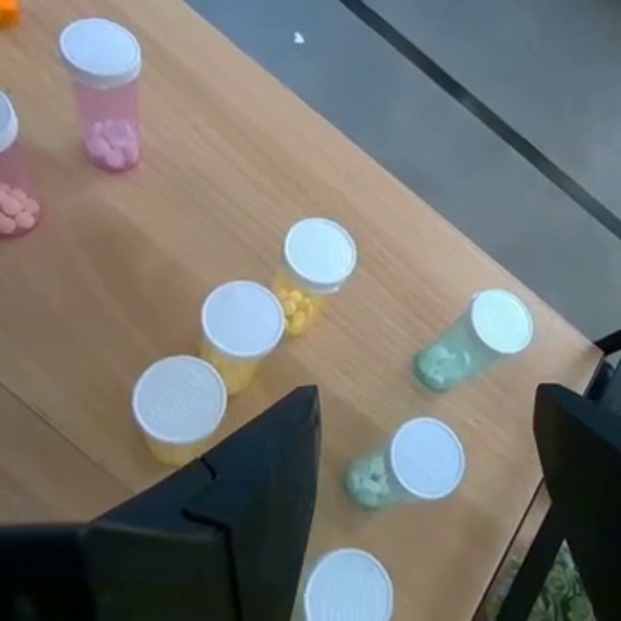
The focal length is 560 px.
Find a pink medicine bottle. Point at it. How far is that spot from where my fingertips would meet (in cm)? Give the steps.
Where the fingertips would meet: pixel (437, 406), depth ~ 10.9 cm
Pink medicine bottle: pixel (99, 43), depth ~ 20.0 cm
Ahead = object depth - fingertip depth = 20.0 - 10.9 = 9.1 cm
Right of the fingertips ~ -11.3 cm
Down from the fingertips ~ -11.5 cm
Total distance = sqrt(ahead**2 + right**2 + down**2) = sqrt(9.1**2 + (-11.3)**2 + (-11.5)**2) = 18.5 cm
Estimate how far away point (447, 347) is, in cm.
23.5
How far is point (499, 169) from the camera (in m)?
1.764
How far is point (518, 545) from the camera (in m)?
0.250
